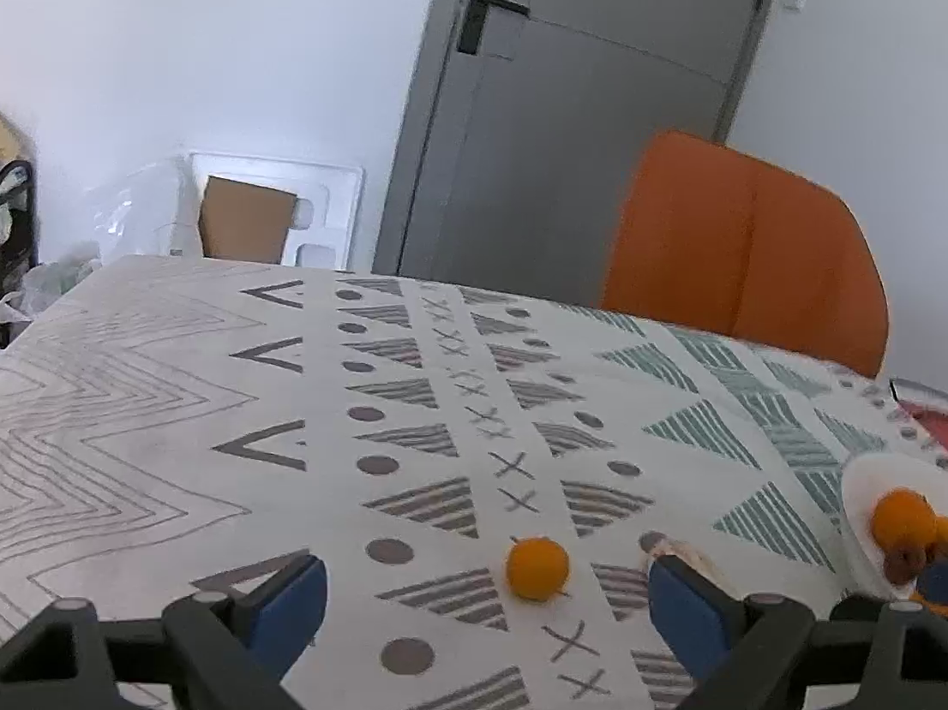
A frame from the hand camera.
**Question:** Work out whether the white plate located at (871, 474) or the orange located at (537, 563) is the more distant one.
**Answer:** the white plate

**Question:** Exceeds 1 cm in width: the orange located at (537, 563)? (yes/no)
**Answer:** yes

